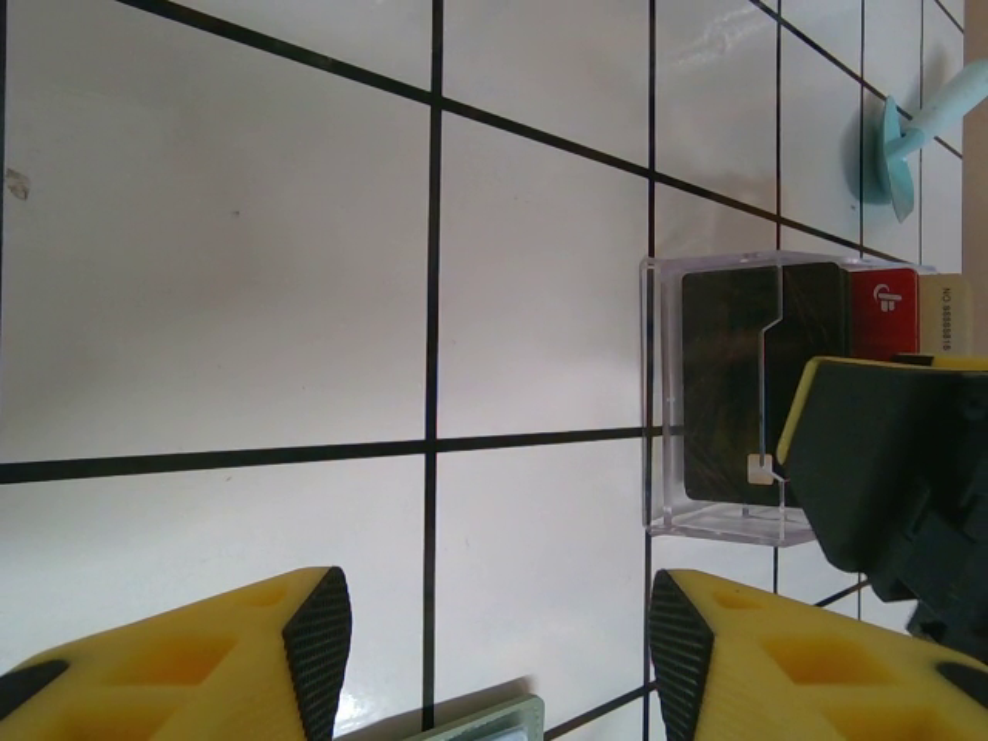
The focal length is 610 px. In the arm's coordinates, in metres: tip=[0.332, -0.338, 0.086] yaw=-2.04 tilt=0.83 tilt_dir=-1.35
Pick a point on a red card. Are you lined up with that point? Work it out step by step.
Red card: at (883, 294)
Going straight down, the gripper lands at: (302, 517)
Offset right in the picture ~ 0.181 m
Offset up in the picture ~ 0.066 m
Picture right, in the arm's axes = (cos(yaw), sin(yaw)) = (cos(-2.04), sin(-2.04)) = (-0.452, -0.892)
Picture up, in the arm's axes = (-sin(yaw), cos(yaw)) = (0.892, -0.452)
Move = offset right * picture right + offset up * picture up = 0.181 * (-0.452, -0.892) + 0.066 * (0.892, -0.452) = (-0.023, -0.191) m
New position = tip + move = (0.332, -0.338) + (-0.023, -0.191) = (0.309, -0.529) m
Distance to move = sqrt((-0.023)**2 + (-0.191)**2) = 0.192 m
Lined up (within 0.02 m)? 0.192 >= 0.02, so no
